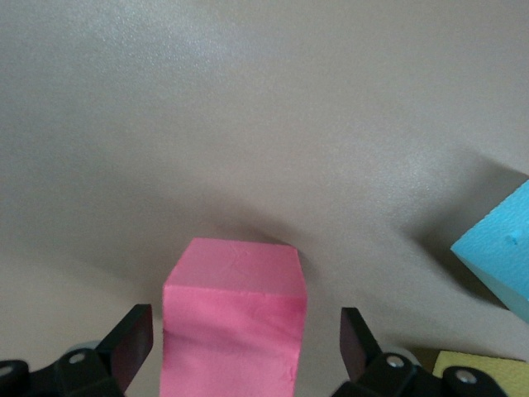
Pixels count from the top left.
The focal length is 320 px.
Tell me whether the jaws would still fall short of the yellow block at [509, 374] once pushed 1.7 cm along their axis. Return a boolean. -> True
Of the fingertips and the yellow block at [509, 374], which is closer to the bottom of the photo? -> The yellow block at [509, 374] is closer to the bottom edge than the fingertips.
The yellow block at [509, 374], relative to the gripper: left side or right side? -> Right, judging by the image.
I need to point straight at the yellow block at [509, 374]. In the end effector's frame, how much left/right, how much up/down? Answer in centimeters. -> The sideways and vertical offset from the gripper's axis to the yellow block at [509, 374] is 15.9 cm right and 4.6 cm down.
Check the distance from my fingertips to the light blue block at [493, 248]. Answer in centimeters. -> Around 13.2 cm to the light blue block at [493, 248].
